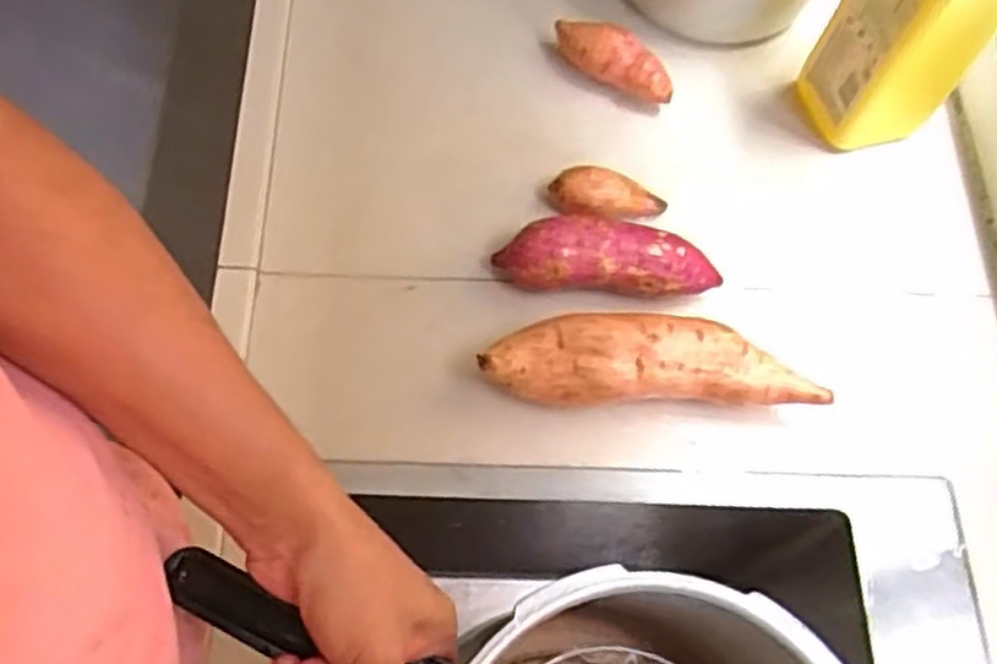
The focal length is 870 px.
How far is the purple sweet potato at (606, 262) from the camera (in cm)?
62.7
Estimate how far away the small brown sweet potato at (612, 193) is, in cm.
65.7
